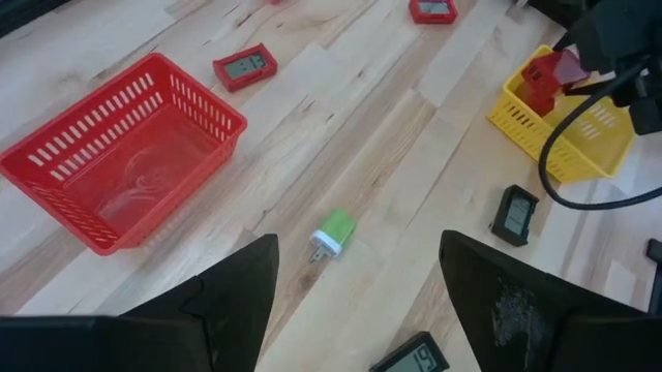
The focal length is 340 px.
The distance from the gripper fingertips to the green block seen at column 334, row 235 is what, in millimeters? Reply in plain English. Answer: The distance from the fingertips to the green block seen at column 334, row 235 is 194 millimeters.
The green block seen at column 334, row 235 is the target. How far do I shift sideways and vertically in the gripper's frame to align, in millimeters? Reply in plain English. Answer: The sideways and vertical offset from the gripper's axis to the green block seen at column 334, row 235 is 10 millimeters left and 86 millimeters down.
